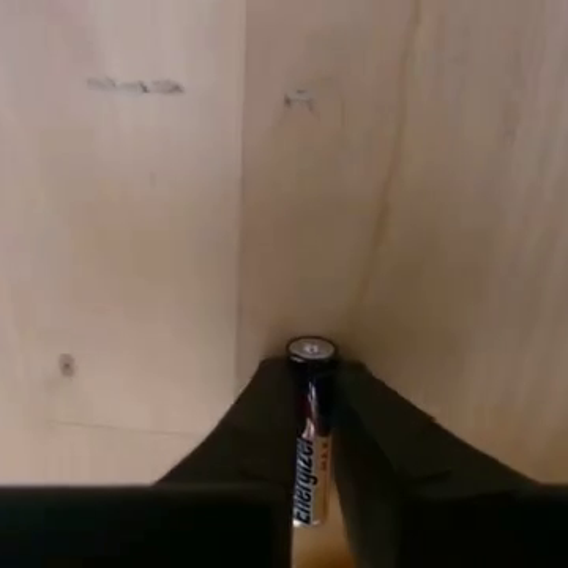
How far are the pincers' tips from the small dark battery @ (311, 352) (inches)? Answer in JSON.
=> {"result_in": 0.9}
